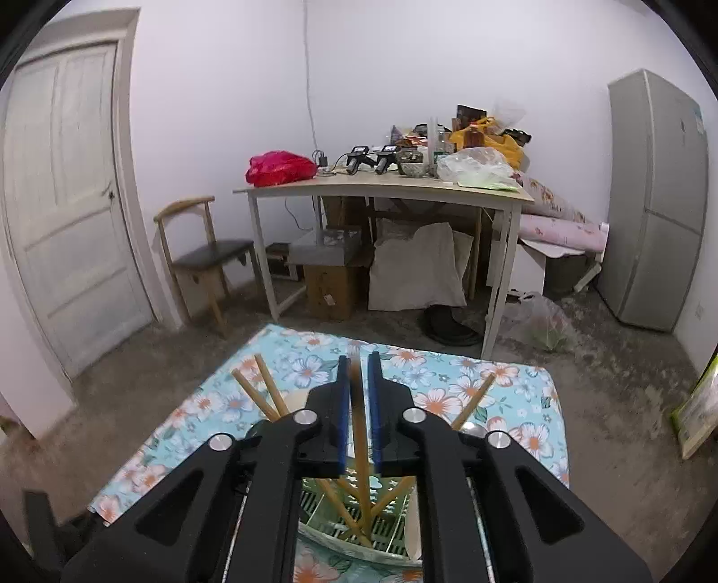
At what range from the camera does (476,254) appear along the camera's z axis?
1.463 meters

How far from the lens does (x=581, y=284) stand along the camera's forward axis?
148.2cm

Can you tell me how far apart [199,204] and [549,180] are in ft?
7.684

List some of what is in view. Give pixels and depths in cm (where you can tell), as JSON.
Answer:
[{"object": "wooden chair", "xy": [202, 255], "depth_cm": 130.7}, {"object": "cluttered white table", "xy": [385, 191], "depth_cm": 86.2}, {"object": "holder", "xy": [340, 525]}, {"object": "chopstick", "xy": [360, 440], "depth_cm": 10.2}, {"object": "door", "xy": [67, 189]}, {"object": "grey fridge", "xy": [655, 202]}]

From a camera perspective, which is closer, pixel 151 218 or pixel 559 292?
pixel 151 218

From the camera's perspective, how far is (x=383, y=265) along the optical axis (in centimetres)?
136.4

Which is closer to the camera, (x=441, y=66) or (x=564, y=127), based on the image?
(x=564, y=127)

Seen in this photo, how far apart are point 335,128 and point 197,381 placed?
7.092ft

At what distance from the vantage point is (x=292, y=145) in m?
2.009

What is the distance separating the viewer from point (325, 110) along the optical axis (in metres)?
2.022

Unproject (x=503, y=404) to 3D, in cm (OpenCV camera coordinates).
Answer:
(20.8, 15.2, 32.8)

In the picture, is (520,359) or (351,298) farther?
(351,298)

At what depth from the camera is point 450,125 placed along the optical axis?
5.436 ft

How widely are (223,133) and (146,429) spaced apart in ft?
5.668

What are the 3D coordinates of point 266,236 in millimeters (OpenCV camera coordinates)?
(-664, -446, 1947)

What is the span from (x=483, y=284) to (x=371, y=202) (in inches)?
41.43

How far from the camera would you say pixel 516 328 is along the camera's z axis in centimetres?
117.0

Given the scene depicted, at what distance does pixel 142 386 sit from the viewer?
3.283ft
